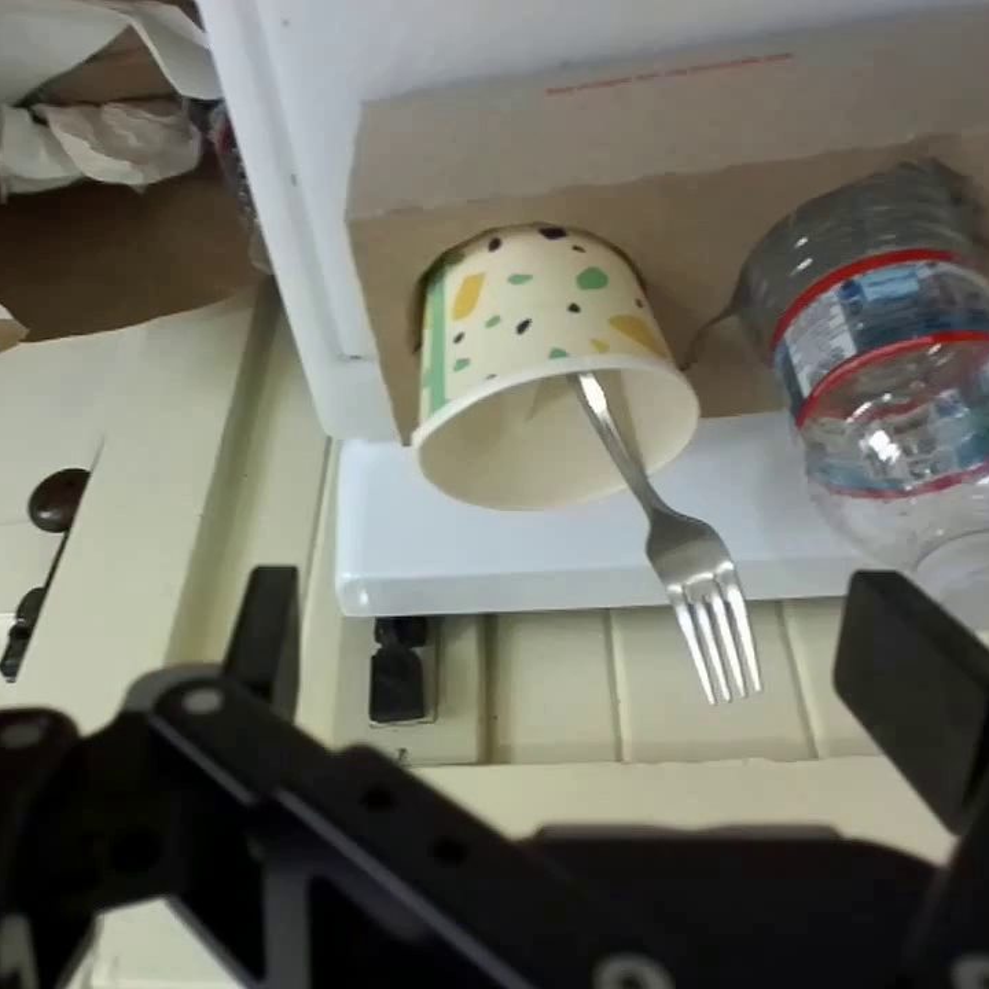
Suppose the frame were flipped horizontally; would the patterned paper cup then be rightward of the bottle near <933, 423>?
yes
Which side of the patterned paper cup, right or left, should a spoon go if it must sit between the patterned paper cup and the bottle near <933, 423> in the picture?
right
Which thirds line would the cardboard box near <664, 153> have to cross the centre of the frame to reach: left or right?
left
